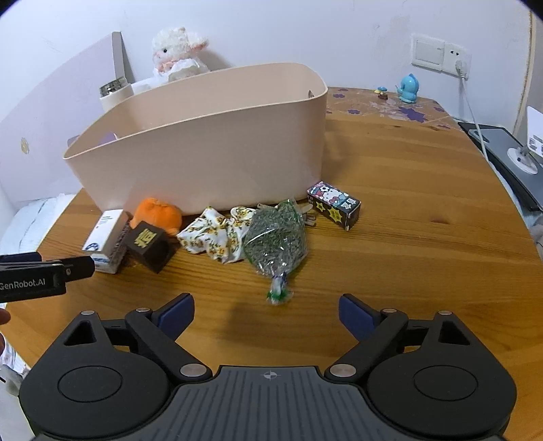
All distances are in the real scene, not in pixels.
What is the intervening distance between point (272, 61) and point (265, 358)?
64.3 cm

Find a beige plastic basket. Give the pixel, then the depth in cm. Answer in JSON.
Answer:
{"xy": [204, 159], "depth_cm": 21.0}

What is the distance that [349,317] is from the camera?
0.119 meters

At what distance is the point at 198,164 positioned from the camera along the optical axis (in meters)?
0.213

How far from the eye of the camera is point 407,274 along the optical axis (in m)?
0.198

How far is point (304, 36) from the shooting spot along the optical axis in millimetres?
461

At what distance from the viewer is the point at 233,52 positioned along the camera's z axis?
520mm

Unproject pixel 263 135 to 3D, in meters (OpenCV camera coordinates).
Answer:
(-0.004, -0.084, 0.196)

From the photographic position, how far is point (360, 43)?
17.39 inches

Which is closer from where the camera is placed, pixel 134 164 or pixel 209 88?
pixel 134 164

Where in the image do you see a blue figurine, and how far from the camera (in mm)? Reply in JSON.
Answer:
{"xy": [409, 88], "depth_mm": 435}

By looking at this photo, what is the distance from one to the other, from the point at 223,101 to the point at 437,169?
0.332 meters

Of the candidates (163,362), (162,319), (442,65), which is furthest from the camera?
(442,65)

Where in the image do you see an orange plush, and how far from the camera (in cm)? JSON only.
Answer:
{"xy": [158, 212], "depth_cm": 23.7}

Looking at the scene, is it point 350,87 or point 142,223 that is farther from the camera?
point 350,87

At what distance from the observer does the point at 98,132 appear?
0.275m

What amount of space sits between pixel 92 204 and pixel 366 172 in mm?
416

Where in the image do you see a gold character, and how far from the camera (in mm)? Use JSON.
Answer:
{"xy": [146, 237], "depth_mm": 223}

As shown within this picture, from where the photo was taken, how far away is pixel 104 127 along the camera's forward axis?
0.286m

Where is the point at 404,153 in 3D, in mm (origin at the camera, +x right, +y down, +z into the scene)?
(200, -125, 321)

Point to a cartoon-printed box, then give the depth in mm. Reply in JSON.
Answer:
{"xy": [334, 204], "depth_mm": 231}

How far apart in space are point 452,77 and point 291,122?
60.8 centimetres

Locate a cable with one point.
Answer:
(458,64)
